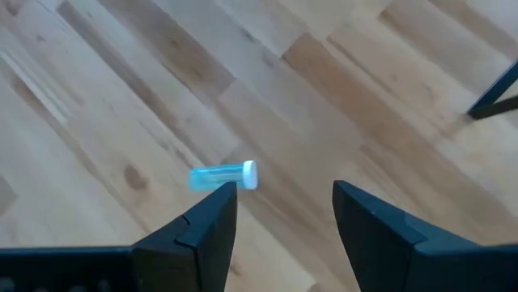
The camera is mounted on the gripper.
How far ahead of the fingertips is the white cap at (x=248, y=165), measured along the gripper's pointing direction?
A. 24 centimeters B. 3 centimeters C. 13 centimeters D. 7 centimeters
C
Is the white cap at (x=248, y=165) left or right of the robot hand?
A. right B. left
B
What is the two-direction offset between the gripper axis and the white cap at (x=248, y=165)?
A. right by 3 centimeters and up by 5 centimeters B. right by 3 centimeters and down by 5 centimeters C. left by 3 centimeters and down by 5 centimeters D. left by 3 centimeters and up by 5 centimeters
C
